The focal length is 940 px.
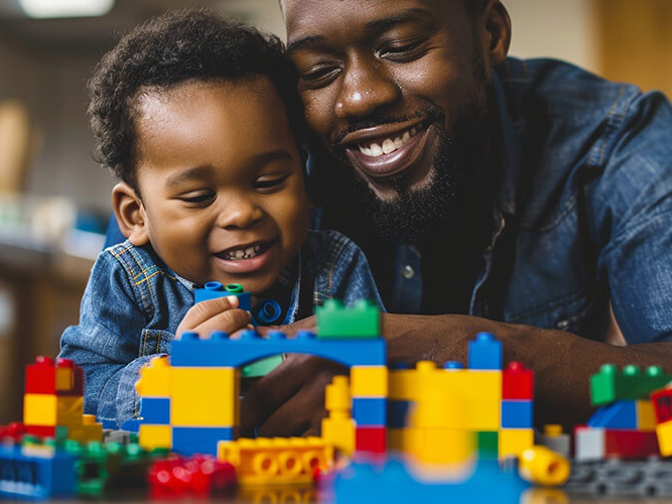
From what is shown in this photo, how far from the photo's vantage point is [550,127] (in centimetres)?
140

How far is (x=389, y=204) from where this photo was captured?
1263mm

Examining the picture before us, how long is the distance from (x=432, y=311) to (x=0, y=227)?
2.38 metres

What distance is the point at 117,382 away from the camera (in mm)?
962

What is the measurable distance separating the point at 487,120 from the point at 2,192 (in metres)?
2.96

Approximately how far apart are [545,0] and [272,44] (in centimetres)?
418

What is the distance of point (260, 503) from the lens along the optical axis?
0.52 meters

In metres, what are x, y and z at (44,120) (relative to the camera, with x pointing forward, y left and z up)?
(4.98, 1.52, 0.69)

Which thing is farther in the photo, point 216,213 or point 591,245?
point 591,245

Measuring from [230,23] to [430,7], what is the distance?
0.26 meters

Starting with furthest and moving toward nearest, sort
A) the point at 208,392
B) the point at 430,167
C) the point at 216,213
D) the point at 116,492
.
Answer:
the point at 430,167
the point at 216,213
the point at 208,392
the point at 116,492

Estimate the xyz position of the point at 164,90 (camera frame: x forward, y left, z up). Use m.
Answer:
(1.09, 0.20, 0.18)

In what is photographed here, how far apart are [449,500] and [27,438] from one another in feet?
1.19

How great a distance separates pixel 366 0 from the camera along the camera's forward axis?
1135 millimetres

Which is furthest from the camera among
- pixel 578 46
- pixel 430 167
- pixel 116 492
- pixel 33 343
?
pixel 578 46

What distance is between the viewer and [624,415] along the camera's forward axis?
621mm

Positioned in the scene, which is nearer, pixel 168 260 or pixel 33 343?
pixel 168 260

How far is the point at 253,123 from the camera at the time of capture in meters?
1.05

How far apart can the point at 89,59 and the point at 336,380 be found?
4.67m

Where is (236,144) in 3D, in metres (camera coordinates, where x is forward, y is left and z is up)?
(1.03, 0.11, 0.12)

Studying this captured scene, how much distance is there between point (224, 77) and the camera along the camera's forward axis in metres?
1.08

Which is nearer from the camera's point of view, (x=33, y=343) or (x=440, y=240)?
(x=440, y=240)

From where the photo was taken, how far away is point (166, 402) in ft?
2.33
